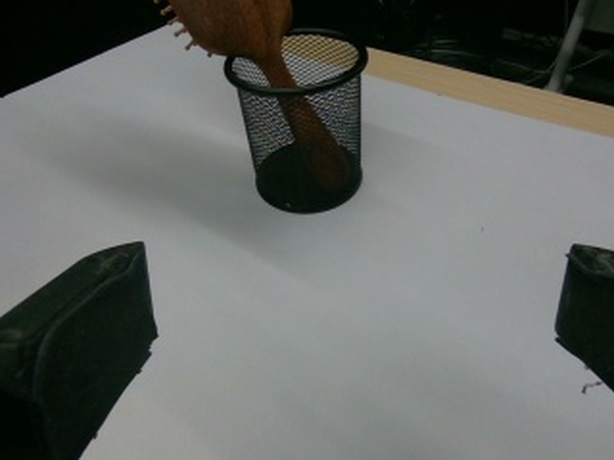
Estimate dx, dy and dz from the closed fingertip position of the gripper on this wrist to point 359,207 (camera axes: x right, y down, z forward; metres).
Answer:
(0.027, -0.022, 0.188)

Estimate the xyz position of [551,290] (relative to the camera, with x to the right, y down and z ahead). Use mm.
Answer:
(143, 35, 239)

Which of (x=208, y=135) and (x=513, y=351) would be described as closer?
(x=513, y=351)

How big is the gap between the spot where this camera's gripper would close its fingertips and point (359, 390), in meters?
0.12

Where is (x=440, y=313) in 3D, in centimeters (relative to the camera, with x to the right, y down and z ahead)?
(7.6, 4.8, 23.6)

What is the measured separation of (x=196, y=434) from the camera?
20.2 centimetres

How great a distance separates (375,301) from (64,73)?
463mm

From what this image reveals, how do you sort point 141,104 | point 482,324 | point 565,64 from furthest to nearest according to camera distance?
1. point 565,64
2. point 141,104
3. point 482,324

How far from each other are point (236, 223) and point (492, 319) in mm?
177

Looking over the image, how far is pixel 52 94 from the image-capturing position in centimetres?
45.7

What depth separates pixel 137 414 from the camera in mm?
211

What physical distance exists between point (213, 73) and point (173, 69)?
5.0 centimetres

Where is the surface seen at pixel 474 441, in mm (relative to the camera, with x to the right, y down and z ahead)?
(77, 97, 189)

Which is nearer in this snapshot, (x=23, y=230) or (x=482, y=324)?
(x=482, y=324)

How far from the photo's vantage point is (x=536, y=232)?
0.27 m

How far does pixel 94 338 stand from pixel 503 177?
308 millimetres

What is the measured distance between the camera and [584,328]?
3.09 inches

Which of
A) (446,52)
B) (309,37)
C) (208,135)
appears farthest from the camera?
(446,52)

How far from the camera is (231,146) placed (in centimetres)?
36.5

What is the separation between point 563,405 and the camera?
0.643 ft

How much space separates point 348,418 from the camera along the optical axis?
201 millimetres

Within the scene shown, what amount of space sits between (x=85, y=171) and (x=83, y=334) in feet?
1.11

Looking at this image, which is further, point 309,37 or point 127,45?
point 127,45

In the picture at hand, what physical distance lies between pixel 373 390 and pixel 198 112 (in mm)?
313

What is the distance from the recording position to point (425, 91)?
43.9cm

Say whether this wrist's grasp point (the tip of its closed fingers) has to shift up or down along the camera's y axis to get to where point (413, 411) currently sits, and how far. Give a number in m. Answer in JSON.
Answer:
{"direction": "down", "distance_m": 0.082}

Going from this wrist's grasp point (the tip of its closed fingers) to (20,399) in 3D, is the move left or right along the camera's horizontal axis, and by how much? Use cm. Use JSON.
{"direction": "left", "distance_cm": 4.8}
